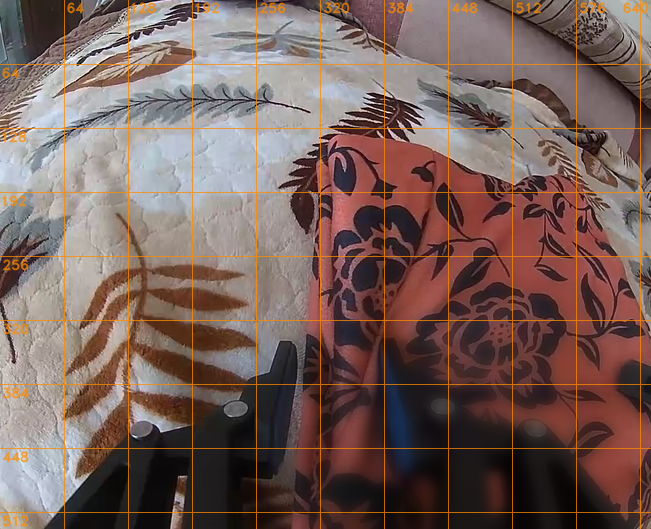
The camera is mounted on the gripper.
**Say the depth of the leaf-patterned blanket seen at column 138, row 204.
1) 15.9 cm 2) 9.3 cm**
1) 15.9 cm

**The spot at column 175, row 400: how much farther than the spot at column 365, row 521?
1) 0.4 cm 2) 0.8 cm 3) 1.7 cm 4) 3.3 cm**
4) 3.3 cm

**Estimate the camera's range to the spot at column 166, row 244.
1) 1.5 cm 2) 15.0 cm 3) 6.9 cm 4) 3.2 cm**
2) 15.0 cm

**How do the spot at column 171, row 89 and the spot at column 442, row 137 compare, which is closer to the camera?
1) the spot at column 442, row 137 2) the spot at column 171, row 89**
2) the spot at column 171, row 89

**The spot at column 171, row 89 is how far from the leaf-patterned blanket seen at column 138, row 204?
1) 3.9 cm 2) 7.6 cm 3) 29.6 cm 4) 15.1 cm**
4) 15.1 cm

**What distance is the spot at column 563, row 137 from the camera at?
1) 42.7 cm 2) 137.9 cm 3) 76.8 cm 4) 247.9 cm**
1) 42.7 cm

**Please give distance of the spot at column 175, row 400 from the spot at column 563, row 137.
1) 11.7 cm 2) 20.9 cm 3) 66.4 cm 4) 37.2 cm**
3) 66.4 cm

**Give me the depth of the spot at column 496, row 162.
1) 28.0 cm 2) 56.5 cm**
1) 28.0 cm

